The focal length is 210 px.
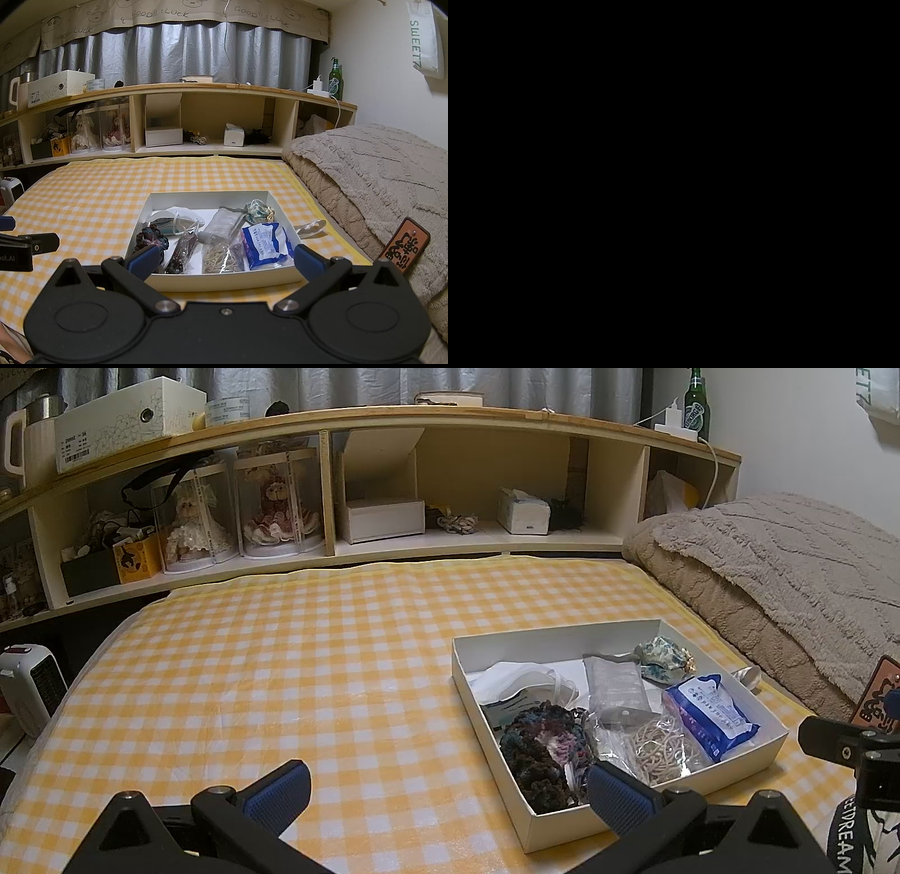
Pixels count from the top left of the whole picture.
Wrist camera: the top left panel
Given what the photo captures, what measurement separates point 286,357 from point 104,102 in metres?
1.039

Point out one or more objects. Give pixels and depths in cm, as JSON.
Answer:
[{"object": "checked bedspread", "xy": [98, 196], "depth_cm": 55.4}, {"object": "box", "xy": [224, 282], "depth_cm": 30.9}]

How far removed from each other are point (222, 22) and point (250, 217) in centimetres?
105.3

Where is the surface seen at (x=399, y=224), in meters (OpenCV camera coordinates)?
(0.359, 0.064, 0.327)

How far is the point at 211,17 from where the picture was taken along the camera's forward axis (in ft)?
2.661

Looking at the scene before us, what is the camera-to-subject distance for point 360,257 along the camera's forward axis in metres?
0.385

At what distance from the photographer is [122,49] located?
0.842m

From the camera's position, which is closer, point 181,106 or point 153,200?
point 153,200

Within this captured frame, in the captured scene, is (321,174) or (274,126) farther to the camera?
(274,126)

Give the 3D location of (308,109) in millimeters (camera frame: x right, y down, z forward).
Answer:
(461, -487, 1069)

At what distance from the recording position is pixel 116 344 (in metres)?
0.035

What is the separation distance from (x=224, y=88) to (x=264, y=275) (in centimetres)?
71.2

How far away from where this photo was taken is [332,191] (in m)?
0.568

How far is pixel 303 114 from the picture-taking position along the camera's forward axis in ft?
3.509

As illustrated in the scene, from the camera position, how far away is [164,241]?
34.6 centimetres

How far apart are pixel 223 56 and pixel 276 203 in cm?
91.1

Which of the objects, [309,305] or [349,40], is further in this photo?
[349,40]

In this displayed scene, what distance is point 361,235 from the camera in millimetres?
438
